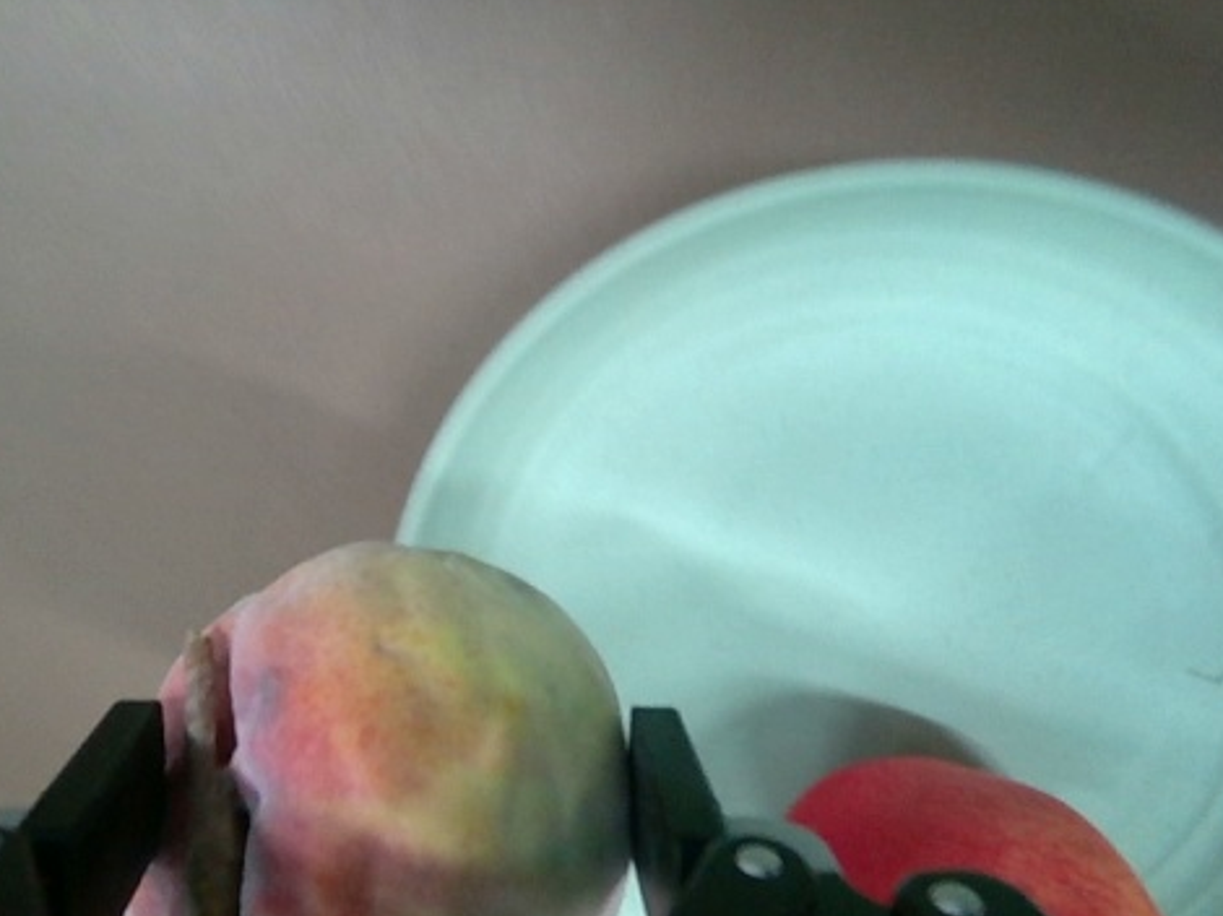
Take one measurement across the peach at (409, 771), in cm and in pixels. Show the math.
Actual size ≈ 6.3 cm
Opposite edges: (170, 771), (625, 771)
Size in the image = 625 - 170 = 455 px
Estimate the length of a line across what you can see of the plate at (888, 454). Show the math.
Actual size ≈ 14.6 cm
Opposite edges: (841, 760), (1066, 175)
Size in the image = sqrt((1066 - 841)^2 + (760 - 175)^2) = 627 px
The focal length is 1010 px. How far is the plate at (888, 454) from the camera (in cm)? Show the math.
Distance = focal length * actual size / size in the image = 1010 * 14.6 / 627 = 23.5 cm
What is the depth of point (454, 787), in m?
0.123
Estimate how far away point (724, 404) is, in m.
0.242
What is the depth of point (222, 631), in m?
0.150
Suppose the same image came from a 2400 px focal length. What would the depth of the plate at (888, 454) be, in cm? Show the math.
Distance = focal length * actual size / size in the image = 2400 * 14.6 / 627 = 55.9 cm
